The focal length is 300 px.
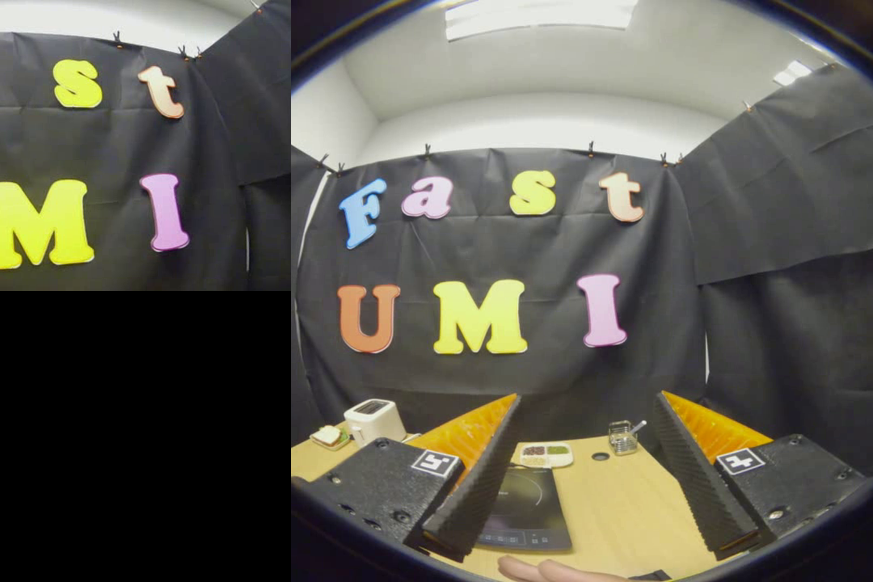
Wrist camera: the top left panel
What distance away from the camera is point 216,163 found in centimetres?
129.1

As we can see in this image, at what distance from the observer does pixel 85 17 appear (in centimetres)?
142.0

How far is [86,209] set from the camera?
944 millimetres

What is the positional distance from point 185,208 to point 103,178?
352 mm

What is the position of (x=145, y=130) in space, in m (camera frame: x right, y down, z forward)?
(0.002, -0.064, 1.183)

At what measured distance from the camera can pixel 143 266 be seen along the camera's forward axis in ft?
3.125

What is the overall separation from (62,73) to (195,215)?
2.575ft

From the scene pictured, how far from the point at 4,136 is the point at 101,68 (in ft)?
1.854

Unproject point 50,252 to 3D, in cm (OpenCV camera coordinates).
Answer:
(-27.6, 36.8, 81.6)

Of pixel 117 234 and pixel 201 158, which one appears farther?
pixel 201 158

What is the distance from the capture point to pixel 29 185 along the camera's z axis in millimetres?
871

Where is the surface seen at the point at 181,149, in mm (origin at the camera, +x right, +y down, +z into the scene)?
(152, 10, 1232)

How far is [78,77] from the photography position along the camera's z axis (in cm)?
116.3

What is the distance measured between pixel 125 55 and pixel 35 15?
0.455m

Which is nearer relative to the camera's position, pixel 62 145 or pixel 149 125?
pixel 62 145

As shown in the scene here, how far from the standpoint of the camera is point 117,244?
3.069 ft

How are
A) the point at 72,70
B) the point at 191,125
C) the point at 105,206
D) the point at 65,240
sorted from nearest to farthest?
the point at 65,240, the point at 105,206, the point at 72,70, the point at 191,125

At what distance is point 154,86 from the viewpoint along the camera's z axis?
4.360 feet

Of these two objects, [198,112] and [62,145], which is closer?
[62,145]

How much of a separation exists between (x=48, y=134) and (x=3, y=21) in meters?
0.659

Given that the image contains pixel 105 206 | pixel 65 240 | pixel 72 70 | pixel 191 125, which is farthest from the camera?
pixel 191 125

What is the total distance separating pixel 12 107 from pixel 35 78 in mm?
177

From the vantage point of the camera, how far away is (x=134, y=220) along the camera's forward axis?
1.003 metres
